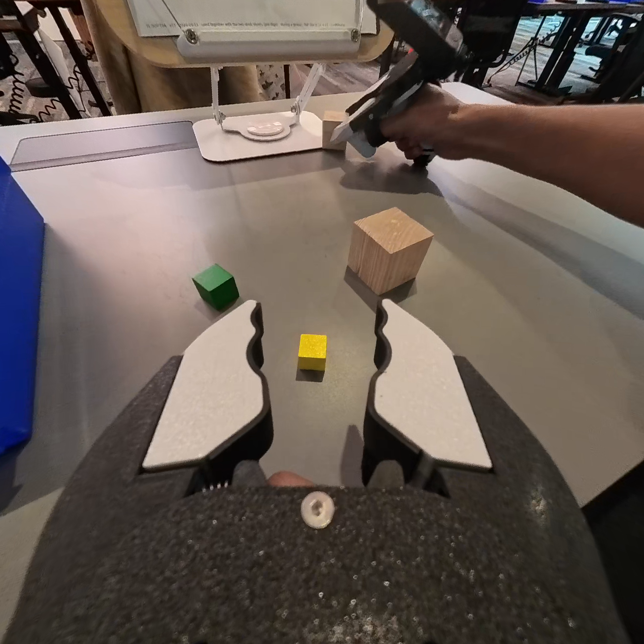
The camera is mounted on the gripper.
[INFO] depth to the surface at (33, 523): 14.8 cm.
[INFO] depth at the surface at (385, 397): 7.5 cm.
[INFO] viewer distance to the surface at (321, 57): 34.0 cm.
